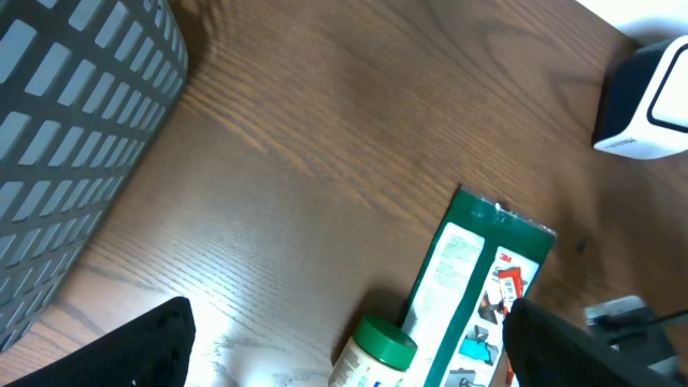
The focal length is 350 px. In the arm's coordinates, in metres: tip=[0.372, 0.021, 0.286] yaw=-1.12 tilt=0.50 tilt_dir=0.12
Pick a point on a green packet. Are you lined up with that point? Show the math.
Green packet: pixel (488, 242)
Going straight down, the gripper lands at: (298, 227)
Gap right in the picture: about 0.221 m
Gap up in the picture: about -0.017 m
Picture right, in the arm's axes = (cos(yaw), sin(yaw)) = (cos(-1.12), sin(-1.12)) = (0.436, -0.900)
Picture up, in the arm's axes = (-sin(yaw), cos(yaw)) = (0.900, 0.436)
Move = gap right * picture right + gap up * picture up = 0.221 * (0.436, -0.900) + (-0.017) * (0.900, 0.436) = (0.081, -0.206) m
New position = tip + move = (0.372, 0.021) + (0.081, -0.206) = (0.453, -0.185) m
Length of the move = sqrt(0.081^2 + (-0.206)^2) = 0.221 m
Lined up (within 0.02 m)? 0.221 >= 0.02, so no
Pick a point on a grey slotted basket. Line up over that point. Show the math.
Grey slotted basket: pixel (94, 59)
Going straight down, the gripper lands at: (298, 227)
Gap right in the picture: about -0.119 m
Gap up in the picture: about 0.108 m
Picture right, in the arm's axes = (cos(yaw), sin(yaw)) = (cos(-1.12), sin(-1.12)) = (0.436, -0.900)
Picture up, in the arm's axes = (-sin(yaw), cos(yaw)) = (0.900, 0.436)
Move = gap right * picture right + gap up * picture up = -0.119 * (0.436, -0.900) + 0.108 * (0.900, 0.436) = (0.045, 0.154) m
New position = tip + move = (0.372, 0.021) + (0.045, 0.154) = (0.417, 0.175) m
Length of the move = sqrt(0.045^2 + 0.154^2) = 0.160 m
Lined up already (within 0.02 m)? 0.160 >= 0.02, so no
